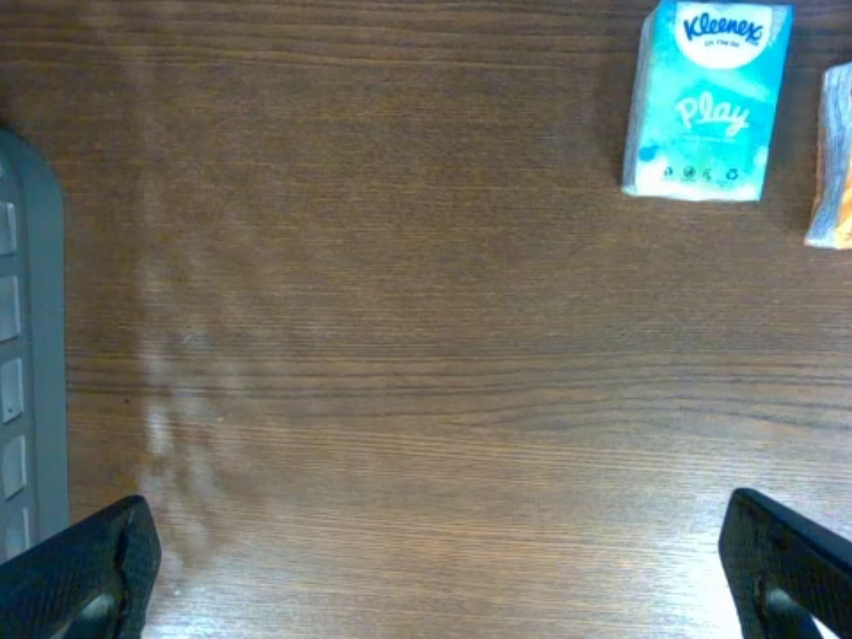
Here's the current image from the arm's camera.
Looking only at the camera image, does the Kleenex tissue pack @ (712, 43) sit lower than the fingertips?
No.
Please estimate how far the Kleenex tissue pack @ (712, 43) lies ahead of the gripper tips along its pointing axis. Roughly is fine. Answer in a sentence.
I'd say 181 mm.
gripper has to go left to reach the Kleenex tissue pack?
No.
